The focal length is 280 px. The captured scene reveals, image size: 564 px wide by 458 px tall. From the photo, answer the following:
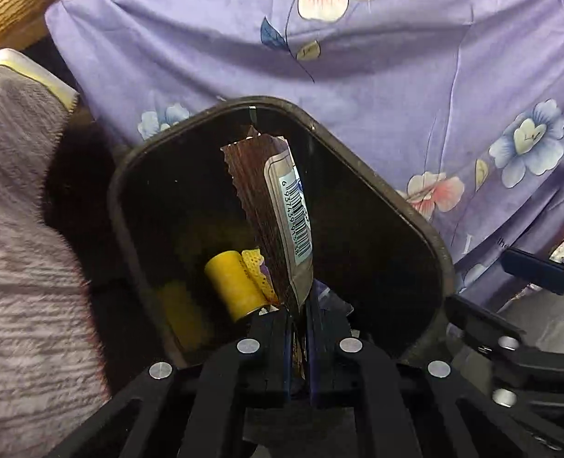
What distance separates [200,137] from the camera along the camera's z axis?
0.289 m

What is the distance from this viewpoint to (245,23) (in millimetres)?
290

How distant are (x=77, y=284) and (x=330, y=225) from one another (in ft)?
0.892

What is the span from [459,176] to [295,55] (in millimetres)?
303

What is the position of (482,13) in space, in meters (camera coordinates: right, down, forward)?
(0.224, -0.245, 0.187)

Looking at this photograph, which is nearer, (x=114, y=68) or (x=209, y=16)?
(x=209, y=16)

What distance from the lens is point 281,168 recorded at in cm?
8.3

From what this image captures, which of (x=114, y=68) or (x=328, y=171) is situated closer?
(x=328, y=171)

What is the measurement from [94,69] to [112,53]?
40mm

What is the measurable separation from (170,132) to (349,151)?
0.182 m

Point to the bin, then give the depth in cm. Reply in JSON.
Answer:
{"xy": [414, 228], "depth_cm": 20.5}

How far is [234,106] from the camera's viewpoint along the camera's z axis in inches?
11.20

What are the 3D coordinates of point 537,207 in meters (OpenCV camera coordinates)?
(0.355, -0.026, 0.274)

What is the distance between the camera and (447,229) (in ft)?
1.307

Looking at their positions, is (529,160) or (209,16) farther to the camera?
(209,16)

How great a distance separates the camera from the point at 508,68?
0.223m

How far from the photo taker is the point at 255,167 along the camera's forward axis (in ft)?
0.254

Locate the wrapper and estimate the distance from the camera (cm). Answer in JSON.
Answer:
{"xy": [285, 228], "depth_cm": 8.8}

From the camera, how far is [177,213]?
0.340m
